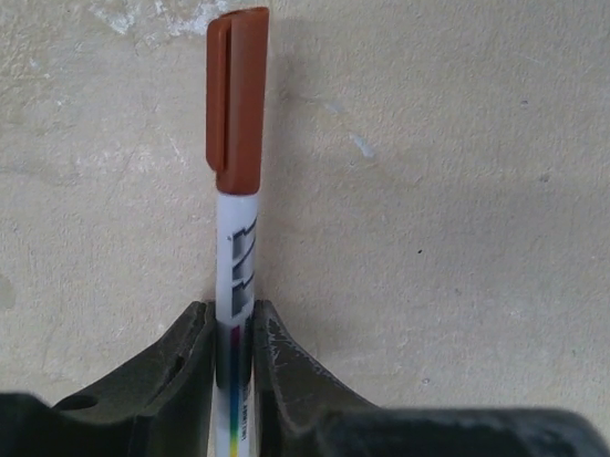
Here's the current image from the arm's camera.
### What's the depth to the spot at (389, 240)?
Estimated at 14.7 centimeters.

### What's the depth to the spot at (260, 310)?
Estimated at 12.9 centimeters.

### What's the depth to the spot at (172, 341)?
Estimated at 10.1 centimeters.

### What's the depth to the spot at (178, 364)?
Estimated at 8.9 centimeters.

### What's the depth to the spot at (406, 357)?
Estimated at 15.6 centimeters.

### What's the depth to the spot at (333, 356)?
Estimated at 15.5 centimeters.

